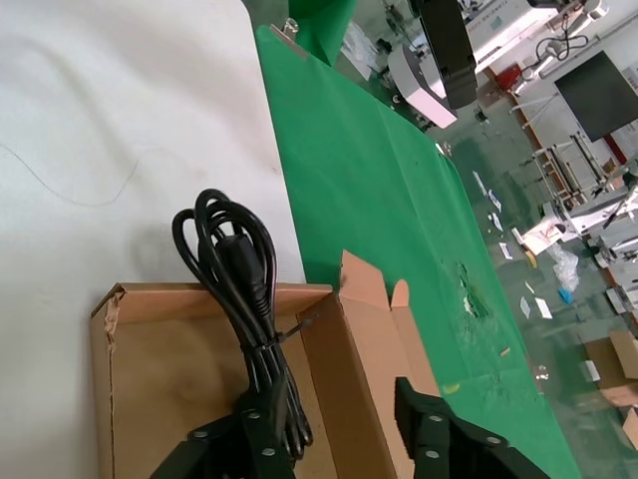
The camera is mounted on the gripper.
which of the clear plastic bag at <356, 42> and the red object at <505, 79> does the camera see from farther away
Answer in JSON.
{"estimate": "red object"}
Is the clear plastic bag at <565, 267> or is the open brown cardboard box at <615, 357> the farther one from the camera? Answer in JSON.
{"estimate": "clear plastic bag"}
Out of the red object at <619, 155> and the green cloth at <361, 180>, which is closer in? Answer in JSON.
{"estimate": "green cloth"}
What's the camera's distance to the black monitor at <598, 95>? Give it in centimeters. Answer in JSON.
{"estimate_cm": 489.1}
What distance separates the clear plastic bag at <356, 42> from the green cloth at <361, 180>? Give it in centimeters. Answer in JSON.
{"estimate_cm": 285.6}
